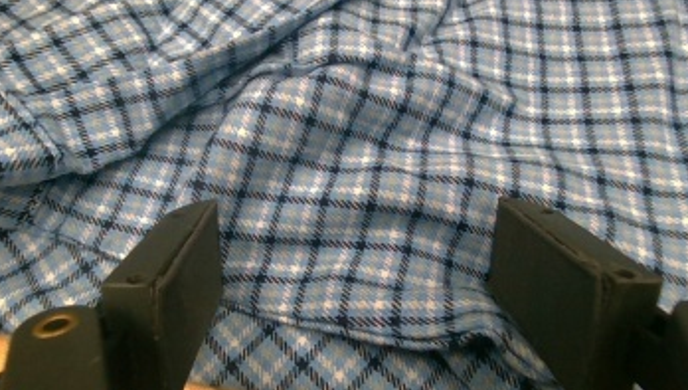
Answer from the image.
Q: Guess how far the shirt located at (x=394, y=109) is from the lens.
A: 13.3 cm
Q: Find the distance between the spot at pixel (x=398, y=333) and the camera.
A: 9.7 cm
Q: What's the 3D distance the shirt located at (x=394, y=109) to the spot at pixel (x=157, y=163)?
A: 7.7 cm
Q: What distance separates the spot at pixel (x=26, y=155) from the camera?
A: 12.3 cm
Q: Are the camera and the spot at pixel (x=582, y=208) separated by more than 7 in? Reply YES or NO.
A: NO
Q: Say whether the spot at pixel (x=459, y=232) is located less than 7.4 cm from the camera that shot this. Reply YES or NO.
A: NO
